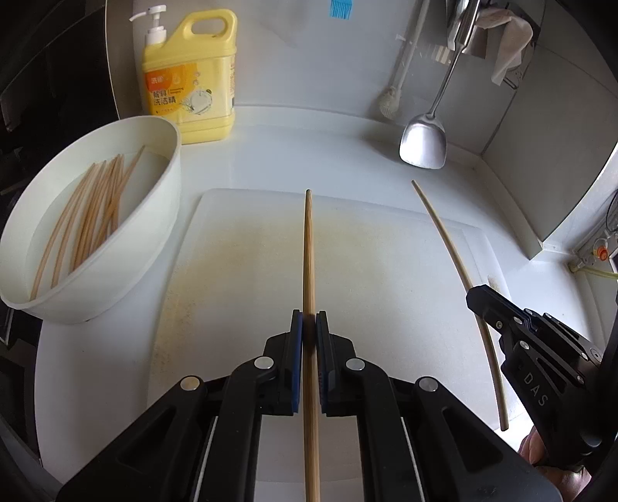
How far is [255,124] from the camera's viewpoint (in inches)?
14.60

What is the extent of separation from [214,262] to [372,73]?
0.391m

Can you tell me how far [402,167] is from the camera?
364 mm

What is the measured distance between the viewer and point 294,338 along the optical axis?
0.309 feet

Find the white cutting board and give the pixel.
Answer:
(240, 278)

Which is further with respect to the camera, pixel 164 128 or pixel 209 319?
pixel 164 128

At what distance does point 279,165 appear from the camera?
1.010ft

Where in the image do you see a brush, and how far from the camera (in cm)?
(390, 102), 33.7 cm

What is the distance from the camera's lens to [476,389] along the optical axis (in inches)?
6.37

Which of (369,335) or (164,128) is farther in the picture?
(164,128)

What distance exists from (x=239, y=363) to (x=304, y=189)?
8.38 inches

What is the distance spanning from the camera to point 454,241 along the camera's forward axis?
0.266 m

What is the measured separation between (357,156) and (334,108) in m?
0.112

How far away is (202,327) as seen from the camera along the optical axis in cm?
16.7

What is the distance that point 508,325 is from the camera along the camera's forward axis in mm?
106

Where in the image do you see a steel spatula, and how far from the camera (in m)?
[423, 141], 0.331 m

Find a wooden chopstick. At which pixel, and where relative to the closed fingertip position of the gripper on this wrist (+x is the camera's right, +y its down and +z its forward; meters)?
(309, 255), offset (0.000, -0.036, 0.023)

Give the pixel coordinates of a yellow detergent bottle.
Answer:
(189, 77)

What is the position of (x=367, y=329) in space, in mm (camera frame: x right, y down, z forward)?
(48, 59, 185)

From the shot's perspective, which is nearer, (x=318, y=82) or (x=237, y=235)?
(x=237, y=235)

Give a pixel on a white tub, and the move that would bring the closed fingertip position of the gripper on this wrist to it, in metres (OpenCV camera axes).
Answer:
(162, 216), offset (-0.128, -0.071, 0.047)

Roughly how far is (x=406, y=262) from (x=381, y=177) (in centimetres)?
16.2

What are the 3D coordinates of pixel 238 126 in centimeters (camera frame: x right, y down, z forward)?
(-12.7, -23.5, 36.5)
